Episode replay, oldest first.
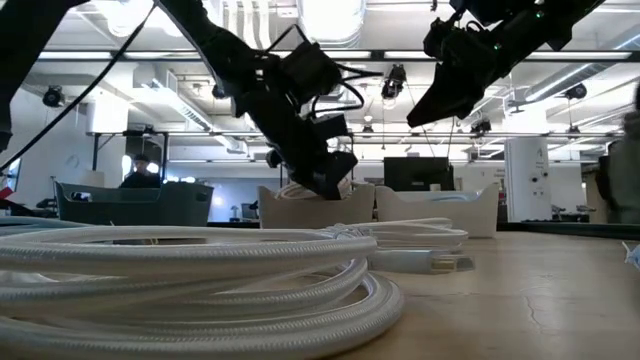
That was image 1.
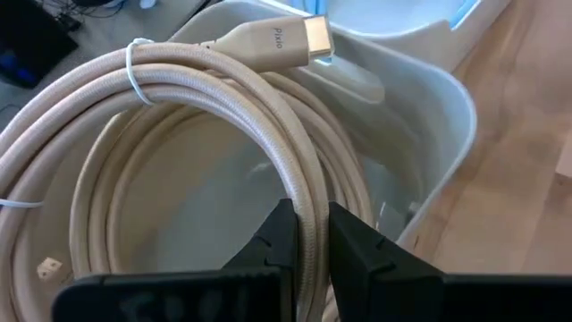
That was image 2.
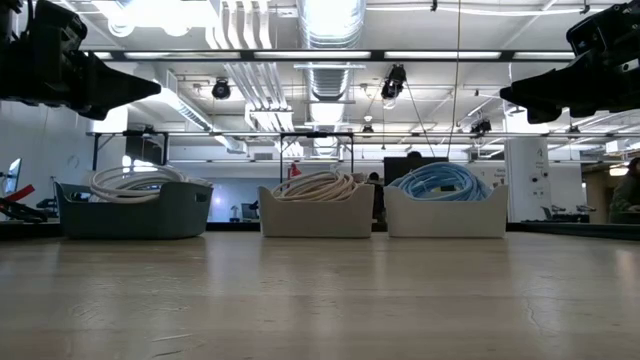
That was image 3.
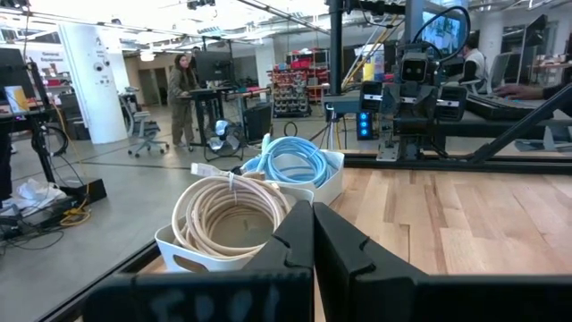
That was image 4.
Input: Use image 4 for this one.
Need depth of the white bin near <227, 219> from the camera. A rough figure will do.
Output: It's 440 mm away.
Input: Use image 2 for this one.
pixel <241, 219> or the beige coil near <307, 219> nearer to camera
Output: The beige coil near <307, 219> is closer to the camera.
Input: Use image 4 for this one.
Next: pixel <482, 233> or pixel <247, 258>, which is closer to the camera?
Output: Pixel <247, 258> is nearer.
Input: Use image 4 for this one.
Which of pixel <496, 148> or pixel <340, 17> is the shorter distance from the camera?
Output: Pixel <496, 148> is the nearer one.
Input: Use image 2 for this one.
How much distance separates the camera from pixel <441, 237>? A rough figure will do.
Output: 174 mm.
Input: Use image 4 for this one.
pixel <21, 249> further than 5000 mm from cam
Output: Nope.
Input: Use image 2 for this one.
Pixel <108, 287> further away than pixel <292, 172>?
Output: Nope.
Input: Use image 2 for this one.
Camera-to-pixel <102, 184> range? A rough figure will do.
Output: The depth is 133 mm.
